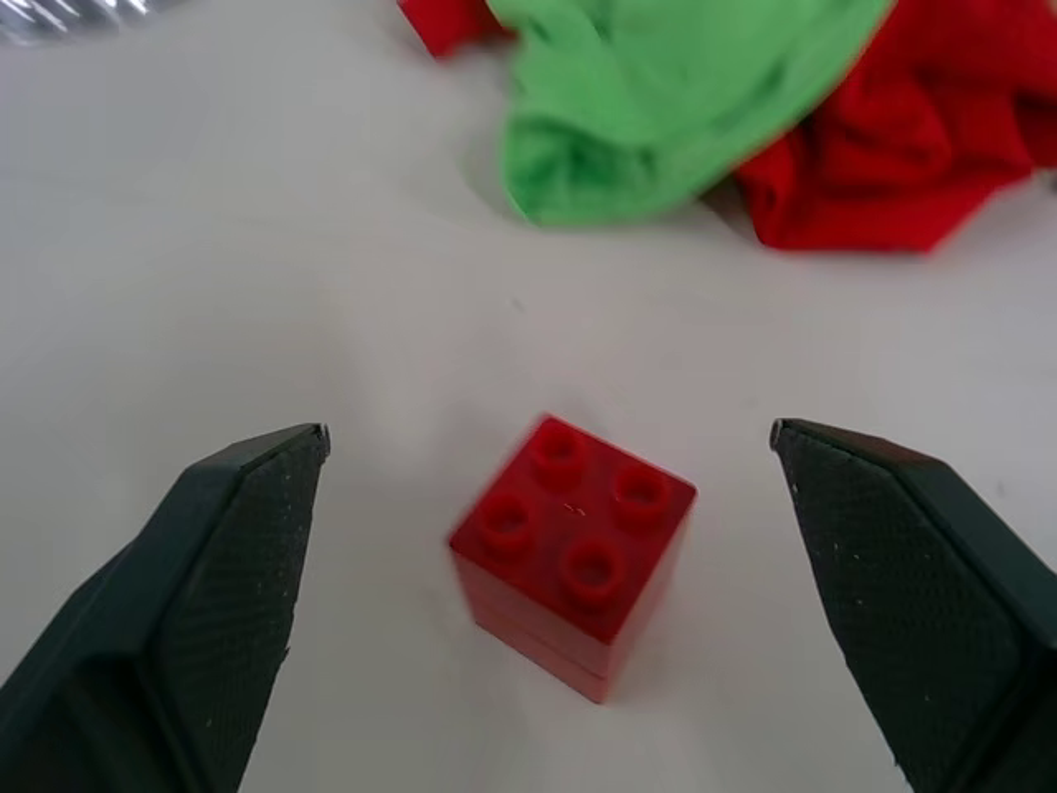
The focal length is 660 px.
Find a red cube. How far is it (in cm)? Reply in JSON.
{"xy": [567, 546], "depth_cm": 11.1}
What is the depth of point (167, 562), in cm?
6.2
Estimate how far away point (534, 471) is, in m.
0.120
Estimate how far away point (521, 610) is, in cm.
11.5
